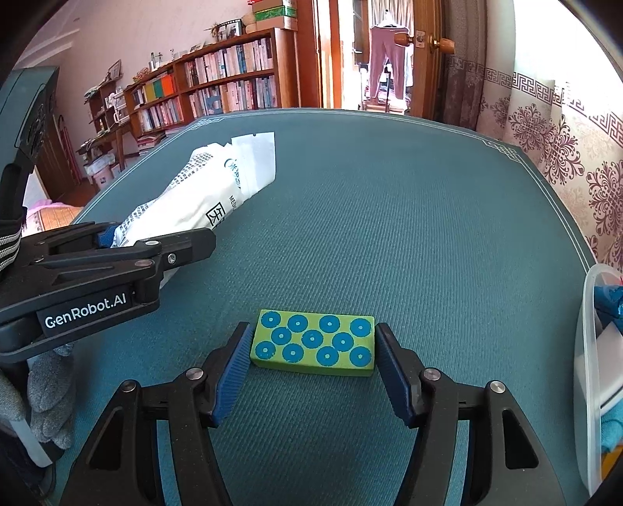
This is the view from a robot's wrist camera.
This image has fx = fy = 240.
Estimate how far from the lens the spot at pixel column 311, row 149 is. Give it in meters. Answer: 0.282 m
what's the real distance the spot at pixel column 311, row 149 to the green block at column 314, row 342
Give it in meters. Answer: 0.251 m
How far apart, point to point, are the spot at pixel column 403, row 249 and the spot at pixel column 118, row 188? Give it in meters. Answer: 0.437 m
So which is further, the green block at column 314, row 342 or the spot at pixel column 471, row 283? Answer: The spot at pixel column 471, row 283
Roughly how much farther back than the spot at pixel column 336, row 467 is the spot at pixel column 403, row 249? Give it in meters. Answer: 0.084 m
Depth check: which is nearer the camera, the spot at pixel column 242, row 81 or the spot at pixel column 153, row 195? Answer: The spot at pixel column 153, row 195
What's the camera's distance to the spot at pixel column 118, row 188? Give it in meters. Answer: 0.296 m
